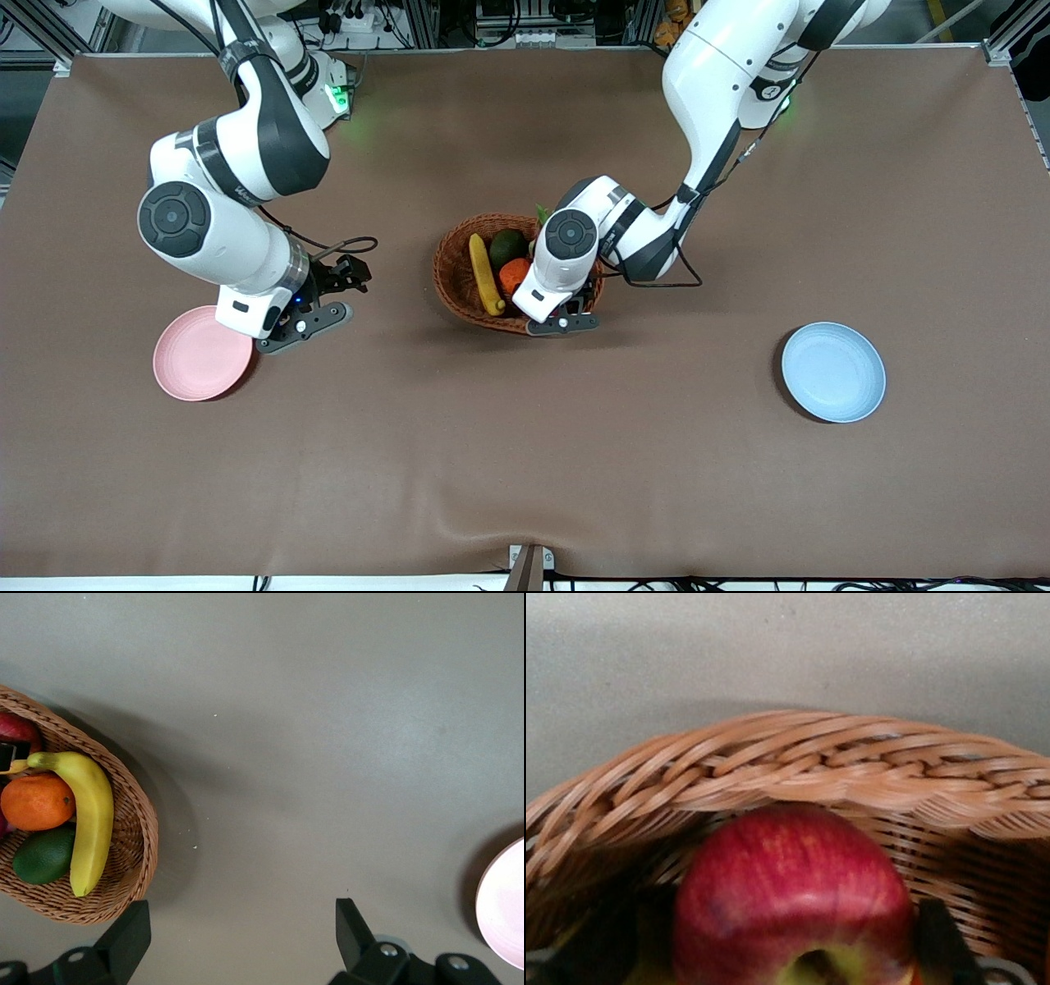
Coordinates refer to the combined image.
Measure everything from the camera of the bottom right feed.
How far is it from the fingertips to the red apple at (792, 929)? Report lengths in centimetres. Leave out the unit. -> 4.4
